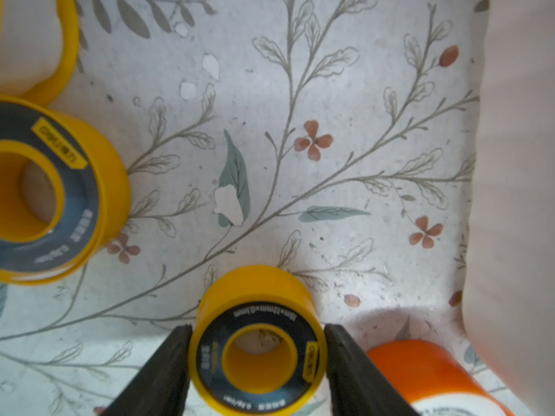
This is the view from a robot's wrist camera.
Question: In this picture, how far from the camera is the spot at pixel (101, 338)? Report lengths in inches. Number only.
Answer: 3.9

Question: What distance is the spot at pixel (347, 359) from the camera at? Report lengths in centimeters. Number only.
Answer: 7.7

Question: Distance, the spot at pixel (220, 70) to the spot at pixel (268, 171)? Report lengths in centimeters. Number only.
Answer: 3.9

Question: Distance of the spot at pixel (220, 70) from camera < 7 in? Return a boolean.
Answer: True

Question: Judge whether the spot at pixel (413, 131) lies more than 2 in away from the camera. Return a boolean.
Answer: True

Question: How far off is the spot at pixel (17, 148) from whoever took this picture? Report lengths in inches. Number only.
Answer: 2.6

